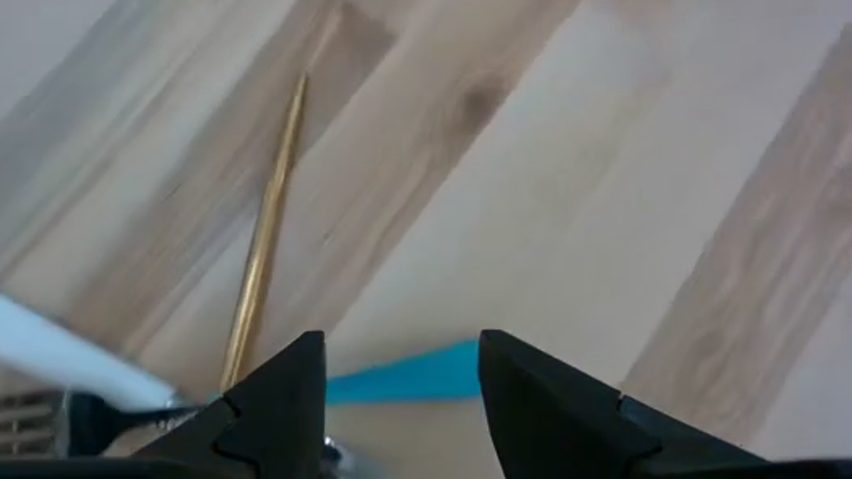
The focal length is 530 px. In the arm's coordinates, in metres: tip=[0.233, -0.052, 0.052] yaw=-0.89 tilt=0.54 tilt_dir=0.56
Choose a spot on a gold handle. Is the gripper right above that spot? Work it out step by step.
Gold handle: at (266, 228)
Going straight down, the gripper lands at: (373, 357)
Error right in the picture ~ -0.036 m
Error up in the picture ~ 0.043 m
Picture right, in the arm's axes = (cos(yaw), sin(yaw)) = (cos(-0.89), sin(-0.89)) = (0.629, -0.777)
Picture up, in the arm's axes = (-sin(yaw), cos(yaw)) = (0.777, 0.629)
Move = error right * picture right + error up * picture up = -0.036 * (0.629, -0.777) + 0.043 * (0.777, 0.629) = (0.011, 0.055) m
New position = tip + move = (0.233, -0.052) + (0.011, 0.055) = (0.244, 0.003) m
Length of the move = sqrt(0.011**2 + 0.055**2) = 0.056 m
Lined up (within 0.02 m)? 0.056 >= 0.02, so no
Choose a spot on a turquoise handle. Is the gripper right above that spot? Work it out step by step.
Turquoise handle: at (400, 374)
Going straight down, the gripper lands at: (373, 357)
Error right in the picture ~ 0.008 m
Error up in the picture ~ -0.005 m
Picture right, in the arm's axes = (cos(yaw), sin(yaw)) = (cos(-0.89), sin(-0.89)) = (0.629, -0.777)
Picture up, in the arm's axes = (-sin(yaw), cos(yaw)) = (0.777, 0.629)
Move = error right * picture right + error up * picture up = 0.008 * (0.629, -0.777) + (-0.005) * (0.777, 0.629) = (0.001, -0.009) m
New position = tip + move = (0.233, -0.052) + (0.001, -0.009) = (0.234, -0.061) m
Length of the move = sqrt(0.001**2 + (-0.009)**2) = 0.009 m
Lined up (within 0.02 m)? 0.009 < 0.02, so yes
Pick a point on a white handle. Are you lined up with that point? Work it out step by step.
White handle: at (34, 343)
Going straight down, the gripper lands at: (373, 357)
Error right in the picture ~ -0.107 m
Error up in the picture ~ 0.004 m
Picture right, in the arm's axes = (cos(yaw), sin(yaw)) = (cos(-0.89), sin(-0.89)) = (0.629, -0.777)
Picture up, in the arm's axes = (-sin(yaw), cos(yaw)) = (0.777, 0.629)
Move = error right * picture right + error up * picture up = -0.107 * (0.629, -0.777) + 0.004 * (0.777, 0.629) = (-0.064, 0.086) m
New position = tip + move = (0.233, -0.052) + (-0.064, 0.086) = (0.169, 0.034) m
Length of the move = sqrt((-0.064)**2 + 0.086**2) = 0.107 m
Lined up (within 0.02 m)? 0.107 >= 0.02, so no
